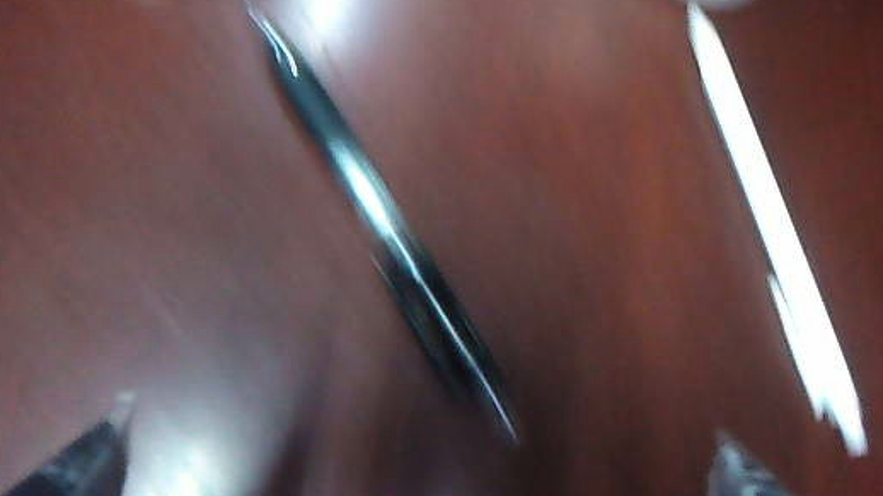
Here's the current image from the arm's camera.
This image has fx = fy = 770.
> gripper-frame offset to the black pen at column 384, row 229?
left: 25mm, then down: 52mm, then forward: 126mm
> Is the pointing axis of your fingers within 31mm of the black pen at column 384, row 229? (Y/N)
N
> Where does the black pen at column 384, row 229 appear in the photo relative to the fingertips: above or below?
above
